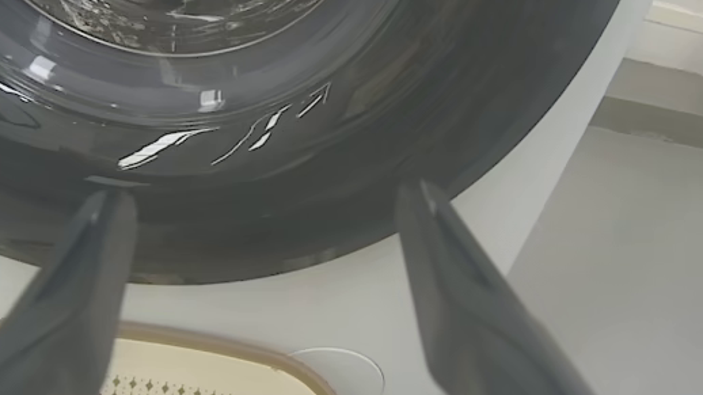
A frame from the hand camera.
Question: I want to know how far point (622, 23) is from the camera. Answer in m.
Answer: Around 0.411 m.

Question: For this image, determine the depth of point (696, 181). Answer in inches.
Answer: Around 52.6 in.

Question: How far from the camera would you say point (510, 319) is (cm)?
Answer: Around 7.9 cm.

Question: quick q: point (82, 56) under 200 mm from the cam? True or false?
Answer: False.

